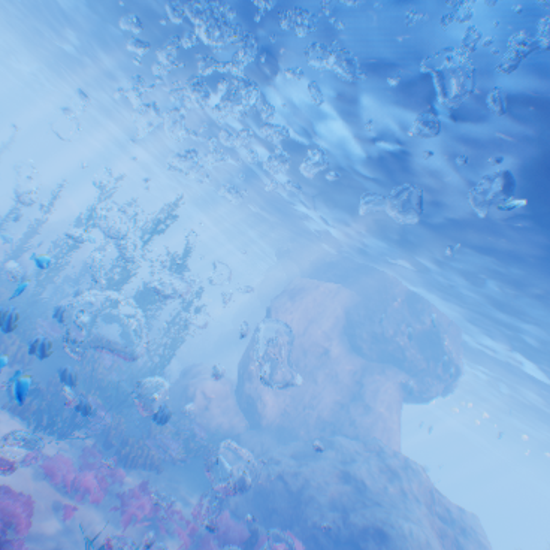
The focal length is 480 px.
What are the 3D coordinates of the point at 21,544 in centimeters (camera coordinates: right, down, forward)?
(-454, 481, 872)

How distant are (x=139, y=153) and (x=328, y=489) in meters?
36.8

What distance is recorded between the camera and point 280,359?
2353 centimetres

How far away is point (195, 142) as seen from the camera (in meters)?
28.2

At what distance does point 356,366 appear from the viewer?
24.7 meters

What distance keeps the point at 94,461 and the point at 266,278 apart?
88.5 feet

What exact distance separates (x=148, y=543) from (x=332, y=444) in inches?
362

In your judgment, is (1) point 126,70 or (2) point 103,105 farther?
(2) point 103,105

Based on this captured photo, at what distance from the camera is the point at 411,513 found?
16.1 meters

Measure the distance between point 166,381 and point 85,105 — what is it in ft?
91.6

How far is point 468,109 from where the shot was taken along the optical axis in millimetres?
10482

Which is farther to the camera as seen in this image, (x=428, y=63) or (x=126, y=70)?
(x=126, y=70)

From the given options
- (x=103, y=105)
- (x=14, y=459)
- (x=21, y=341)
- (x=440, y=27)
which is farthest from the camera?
(x=103, y=105)

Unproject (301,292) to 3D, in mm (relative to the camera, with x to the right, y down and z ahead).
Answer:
(1362, 853, 25167)

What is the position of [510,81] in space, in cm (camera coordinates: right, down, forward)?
(450, -371, 904)

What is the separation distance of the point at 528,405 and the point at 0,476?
31.7m

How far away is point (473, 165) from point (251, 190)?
18641 mm

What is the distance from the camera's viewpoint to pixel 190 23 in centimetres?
1522

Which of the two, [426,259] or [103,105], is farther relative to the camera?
[103,105]

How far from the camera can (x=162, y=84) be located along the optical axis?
22.6 metres

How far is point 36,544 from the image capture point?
9.98 m

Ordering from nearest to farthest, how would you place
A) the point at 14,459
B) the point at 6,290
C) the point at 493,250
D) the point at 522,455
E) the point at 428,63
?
the point at 428,63
the point at 14,459
the point at 493,250
the point at 6,290
the point at 522,455

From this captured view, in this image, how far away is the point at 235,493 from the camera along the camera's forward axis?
16.3m
